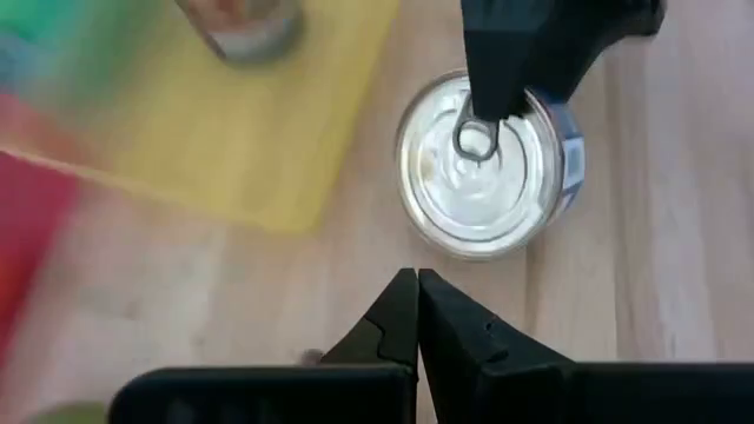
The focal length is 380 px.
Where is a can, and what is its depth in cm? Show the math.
Pixel: (250, 28)
Endpoints: (199, 31), (299, 31)
Apparent size = 299 − 199 = 100 px
Real size ≈ 6.8 cm
Depth = focal length × real size / apparent size = 380 × 6.8 / 100 = 25.8 cm
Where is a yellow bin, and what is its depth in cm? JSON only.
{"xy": [218, 137], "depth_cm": 26.2}
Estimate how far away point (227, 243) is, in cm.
23.8
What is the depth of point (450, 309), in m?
0.079
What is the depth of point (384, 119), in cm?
25.0
